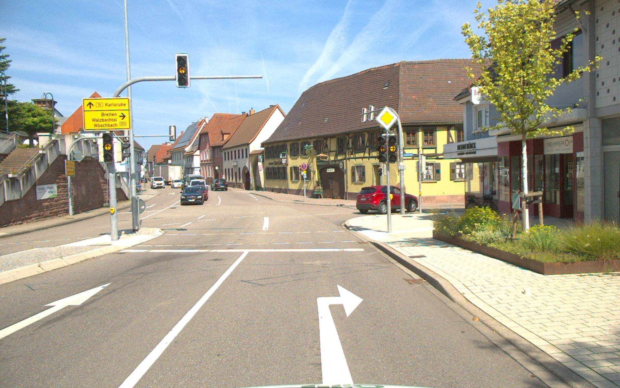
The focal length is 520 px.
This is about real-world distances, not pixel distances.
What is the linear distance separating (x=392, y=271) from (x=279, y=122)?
6580 cm

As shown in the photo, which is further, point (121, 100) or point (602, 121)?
point (121, 100)

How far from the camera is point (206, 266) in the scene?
1100cm

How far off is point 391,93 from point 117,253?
3738 centimetres

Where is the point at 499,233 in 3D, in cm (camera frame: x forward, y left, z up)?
(1141, -404, -90)

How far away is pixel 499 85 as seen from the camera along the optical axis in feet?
35.2

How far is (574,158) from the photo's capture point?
14638 millimetres

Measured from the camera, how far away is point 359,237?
17.7 metres

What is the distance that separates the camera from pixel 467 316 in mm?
6448

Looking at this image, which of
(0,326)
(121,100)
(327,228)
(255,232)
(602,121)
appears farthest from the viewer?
(327,228)

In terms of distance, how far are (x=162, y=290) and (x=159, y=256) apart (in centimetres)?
488

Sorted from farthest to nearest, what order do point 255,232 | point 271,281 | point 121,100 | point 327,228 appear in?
point 327,228, point 255,232, point 121,100, point 271,281

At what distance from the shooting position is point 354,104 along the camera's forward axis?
169 feet

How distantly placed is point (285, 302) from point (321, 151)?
47.3 m

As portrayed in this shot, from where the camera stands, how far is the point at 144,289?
27.3ft

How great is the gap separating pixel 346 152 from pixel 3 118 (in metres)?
28.4

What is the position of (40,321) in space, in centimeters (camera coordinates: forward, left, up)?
(630, 332, -150)

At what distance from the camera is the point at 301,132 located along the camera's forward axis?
2291 inches

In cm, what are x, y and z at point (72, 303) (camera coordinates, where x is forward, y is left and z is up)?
(737, 344, -152)

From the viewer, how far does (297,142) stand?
57.5m

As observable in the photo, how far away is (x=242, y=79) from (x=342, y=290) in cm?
1122

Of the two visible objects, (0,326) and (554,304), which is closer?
(0,326)

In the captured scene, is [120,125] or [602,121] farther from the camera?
[120,125]
